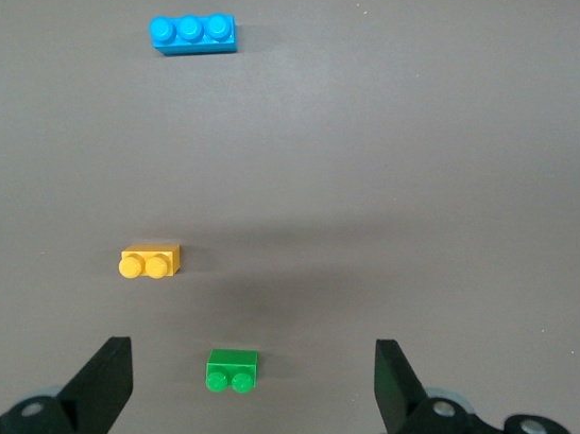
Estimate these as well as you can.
<question>Can you estimate how wide the green brick at (233,370) actually is?</question>
<answer>6.5 centimetres</answer>
<question>Compute the depth of the green brick at (233,370) in camera coordinates.</question>
<answer>51.5 centimetres</answer>
